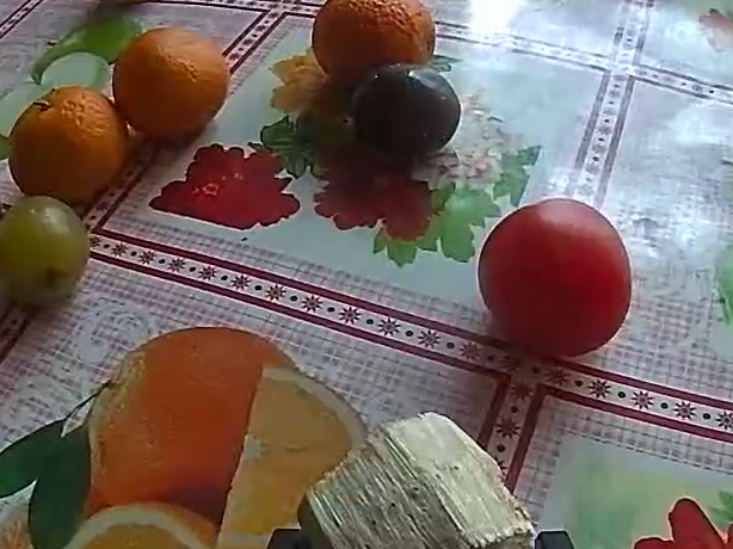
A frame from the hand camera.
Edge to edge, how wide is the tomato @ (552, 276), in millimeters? 31
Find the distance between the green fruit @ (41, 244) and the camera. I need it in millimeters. 158
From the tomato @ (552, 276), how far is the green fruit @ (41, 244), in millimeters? 118
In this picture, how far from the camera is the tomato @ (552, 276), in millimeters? 143
